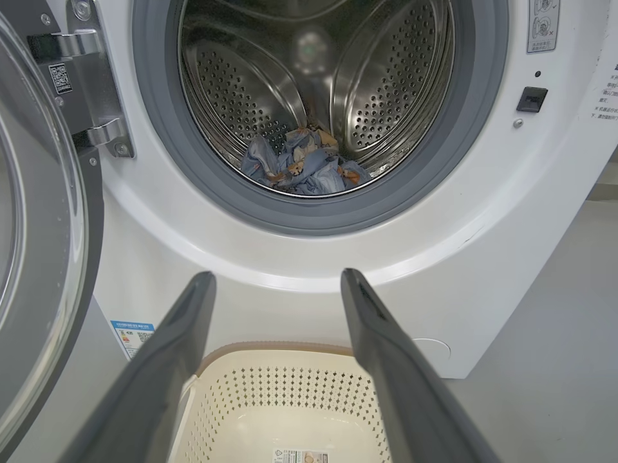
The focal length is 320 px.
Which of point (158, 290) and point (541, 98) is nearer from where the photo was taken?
point (541, 98)

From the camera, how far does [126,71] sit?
0.805ft

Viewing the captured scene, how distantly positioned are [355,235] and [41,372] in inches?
11.57

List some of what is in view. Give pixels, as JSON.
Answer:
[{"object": "label", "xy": [300, 455]}]

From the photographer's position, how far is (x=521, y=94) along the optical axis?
27.4 centimetres

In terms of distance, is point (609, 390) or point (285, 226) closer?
point (285, 226)

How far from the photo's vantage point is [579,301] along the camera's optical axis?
70.1cm

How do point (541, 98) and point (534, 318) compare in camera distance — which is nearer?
point (541, 98)

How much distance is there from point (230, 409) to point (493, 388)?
0.41 m

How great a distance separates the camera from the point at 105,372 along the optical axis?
48.0 centimetres

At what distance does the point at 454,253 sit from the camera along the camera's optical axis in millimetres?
356

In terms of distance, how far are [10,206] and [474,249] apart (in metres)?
0.41

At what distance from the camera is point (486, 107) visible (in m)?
0.28

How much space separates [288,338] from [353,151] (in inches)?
13.50

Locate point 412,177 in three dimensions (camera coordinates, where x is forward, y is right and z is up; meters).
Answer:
(0.320, 0.102, 0.053)

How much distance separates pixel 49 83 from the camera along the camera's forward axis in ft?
0.65

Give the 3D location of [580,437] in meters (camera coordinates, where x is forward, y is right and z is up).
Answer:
(0.466, 0.392, -0.298)

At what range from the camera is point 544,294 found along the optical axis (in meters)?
0.71
